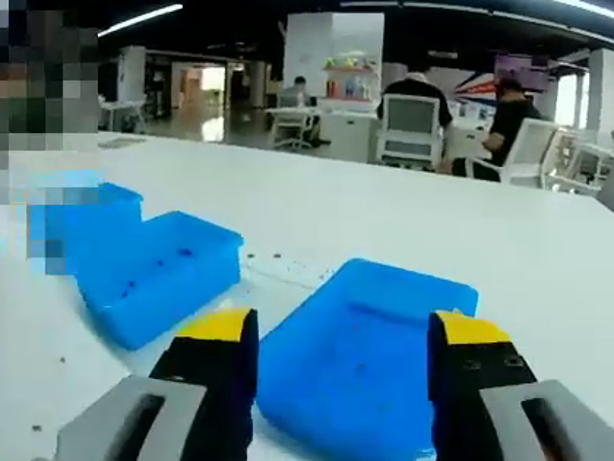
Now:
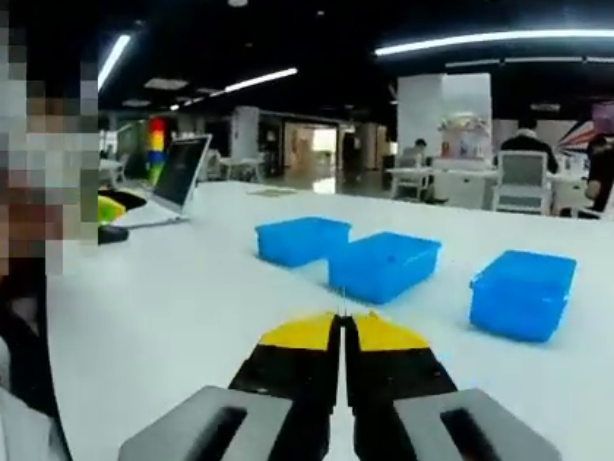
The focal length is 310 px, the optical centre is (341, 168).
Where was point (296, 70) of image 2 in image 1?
[180, 6]
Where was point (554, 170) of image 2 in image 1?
[447, 118]
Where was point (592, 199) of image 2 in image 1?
[491, 151]
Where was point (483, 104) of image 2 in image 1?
[374, 45]
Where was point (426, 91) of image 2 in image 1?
[315, 29]
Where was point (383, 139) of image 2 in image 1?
[269, 78]
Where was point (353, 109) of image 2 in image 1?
[242, 46]
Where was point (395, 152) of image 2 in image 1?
[277, 91]
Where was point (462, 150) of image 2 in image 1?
[348, 90]
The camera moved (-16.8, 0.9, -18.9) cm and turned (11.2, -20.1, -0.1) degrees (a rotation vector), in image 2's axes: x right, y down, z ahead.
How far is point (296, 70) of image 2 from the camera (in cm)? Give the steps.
Same point in image 1: (180, 6)
Lens distortion: too large to triangulate
Depth by eye ≈ 497.2 cm
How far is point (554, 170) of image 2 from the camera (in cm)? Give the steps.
Same point in image 1: (447, 118)
Lens distortion: too large to triangulate
Depth by eye ≈ 218.7 cm
